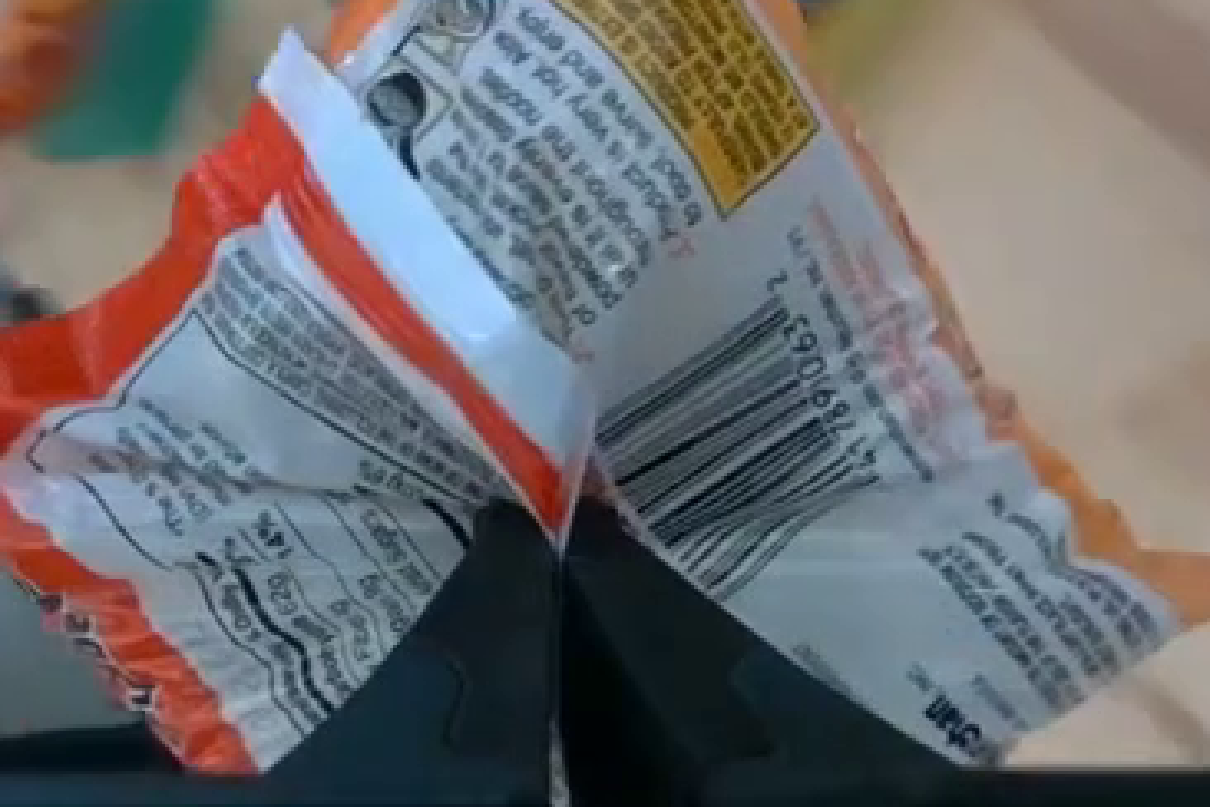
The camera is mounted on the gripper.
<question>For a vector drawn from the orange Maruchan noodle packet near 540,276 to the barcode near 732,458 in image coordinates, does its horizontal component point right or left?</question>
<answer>right</answer>
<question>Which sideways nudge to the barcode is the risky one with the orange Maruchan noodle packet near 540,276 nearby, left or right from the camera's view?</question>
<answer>left</answer>
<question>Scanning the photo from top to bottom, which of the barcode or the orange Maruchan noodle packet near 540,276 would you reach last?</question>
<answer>the barcode</answer>
